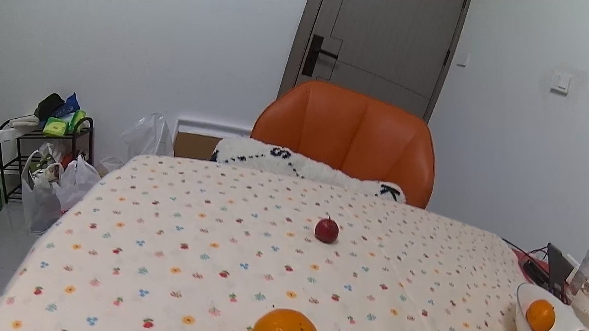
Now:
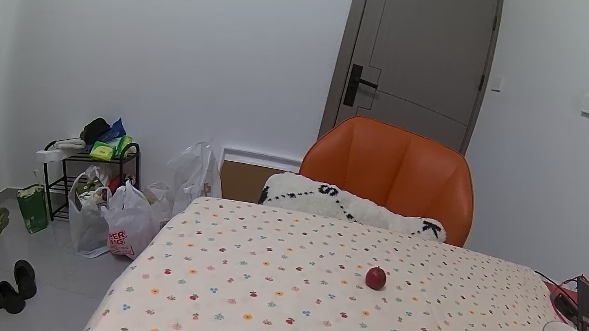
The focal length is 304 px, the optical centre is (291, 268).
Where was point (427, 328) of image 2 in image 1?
[387, 285]
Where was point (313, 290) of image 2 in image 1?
[254, 242]
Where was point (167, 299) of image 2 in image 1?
[89, 254]
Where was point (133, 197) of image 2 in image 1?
[84, 172]
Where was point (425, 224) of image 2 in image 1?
[383, 188]
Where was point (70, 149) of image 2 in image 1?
[24, 127]
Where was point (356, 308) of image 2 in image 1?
[303, 261]
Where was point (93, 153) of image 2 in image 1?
[46, 130]
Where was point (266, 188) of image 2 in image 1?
[215, 152]
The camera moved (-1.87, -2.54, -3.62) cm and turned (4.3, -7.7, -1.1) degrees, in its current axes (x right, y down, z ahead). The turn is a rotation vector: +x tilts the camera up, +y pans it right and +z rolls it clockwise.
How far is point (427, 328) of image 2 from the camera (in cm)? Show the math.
Match in image 1: (387, 285)
Lens distortion: too large to triangulate
Estimated depth ≈ 29.2 cm
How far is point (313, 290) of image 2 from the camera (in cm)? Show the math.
Match in image 1: (254, 242)
Lens distortion: small
Without the rotation = (254, 242) rotated by (-4.3, 7.7, 1.1) degrees = (295, 265)
Parallax in y = 265 - 290 = -25 px
Pixels from centre = 265 - 268 = -3 px
Depth = (focal length · move down - pixels from centre · move ahead) / parallax = (304 · (-2.54) - (-3) · (-3.62)) / (-25) = (-772.16 - 10.86) / (-25) = -783.02 / (-25) = 31.3 cm
